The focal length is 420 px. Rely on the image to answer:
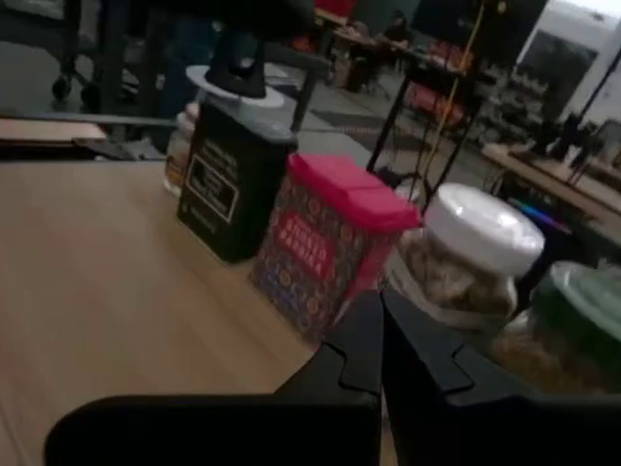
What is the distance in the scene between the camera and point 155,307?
209 mm

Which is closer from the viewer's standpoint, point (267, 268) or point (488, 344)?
point (488, 344)

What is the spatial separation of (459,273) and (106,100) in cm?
255.5

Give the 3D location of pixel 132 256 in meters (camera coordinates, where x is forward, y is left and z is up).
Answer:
(0.235, 0.096, -0.013)

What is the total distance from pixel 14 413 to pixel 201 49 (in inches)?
93.73

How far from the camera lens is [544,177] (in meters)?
1.89

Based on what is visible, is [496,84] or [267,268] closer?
[267,268]

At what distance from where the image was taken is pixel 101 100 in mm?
2319

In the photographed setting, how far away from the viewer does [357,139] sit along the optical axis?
3.86m

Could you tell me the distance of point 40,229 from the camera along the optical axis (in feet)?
0.75

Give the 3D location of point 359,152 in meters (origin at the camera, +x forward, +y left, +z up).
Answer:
(3.522, -0.413, 0.677)

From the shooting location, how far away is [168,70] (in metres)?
2.38

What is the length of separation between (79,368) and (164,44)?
2.33 metres

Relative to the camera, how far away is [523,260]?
153 millimetres

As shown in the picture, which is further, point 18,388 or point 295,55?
point 295,55

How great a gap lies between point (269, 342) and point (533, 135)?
2457 mm

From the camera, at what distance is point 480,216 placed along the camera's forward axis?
155 millimetres

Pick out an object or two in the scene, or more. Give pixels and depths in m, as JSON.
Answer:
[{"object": "patterned red tin", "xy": [325, 242], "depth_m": 0.209}, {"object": "dark green tin", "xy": [228, 180], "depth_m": 0.237}]
